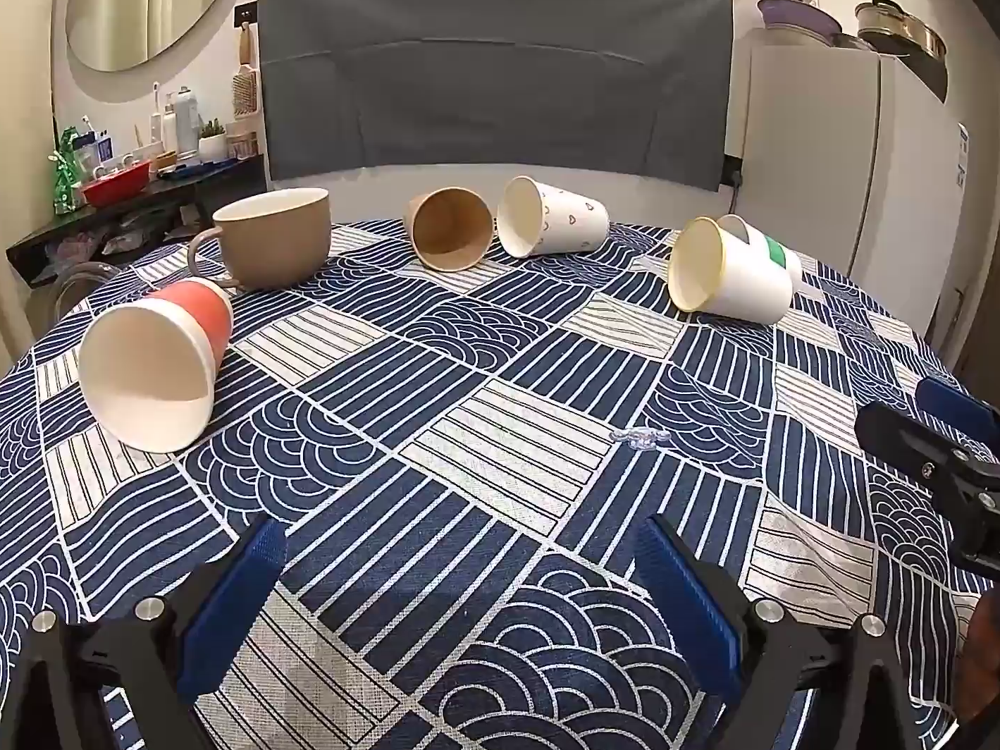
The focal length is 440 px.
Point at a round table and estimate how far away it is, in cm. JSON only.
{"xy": [387, 394], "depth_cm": 21.6}
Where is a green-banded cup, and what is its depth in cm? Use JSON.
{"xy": [772, 251], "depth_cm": 30.6}
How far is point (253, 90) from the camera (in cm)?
73.4
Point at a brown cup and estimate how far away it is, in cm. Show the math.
Location: (450, 228)
Endpoints: (411, 242), (492, 215)
Size in pixels = √((492 - 411)² + (242 - 215)²) = 85 px
Physical size ≈ 7.0 cm
Distance = focal length · physical size / size in pixels = 440 · 7.0 / 85 = 36.2 cm
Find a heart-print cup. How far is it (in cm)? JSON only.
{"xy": [550, 218], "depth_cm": 33.6}
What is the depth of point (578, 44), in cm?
71.7
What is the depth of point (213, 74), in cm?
68.8
